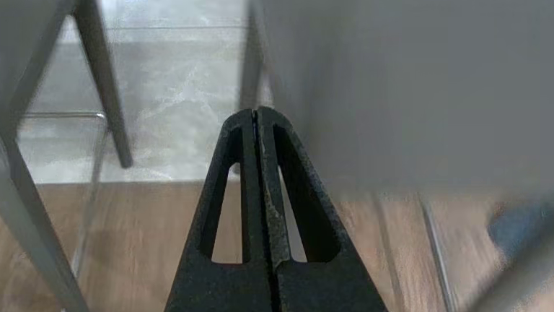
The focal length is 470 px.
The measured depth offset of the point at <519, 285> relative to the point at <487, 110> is 31.0cm.
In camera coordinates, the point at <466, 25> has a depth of 30.3cm.
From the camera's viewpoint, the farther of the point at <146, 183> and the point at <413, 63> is the point at <146, 183>.
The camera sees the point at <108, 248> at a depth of 97.5cm.
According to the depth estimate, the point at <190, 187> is 109.3cm from the camera.
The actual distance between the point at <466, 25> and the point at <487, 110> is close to 9.4cm.
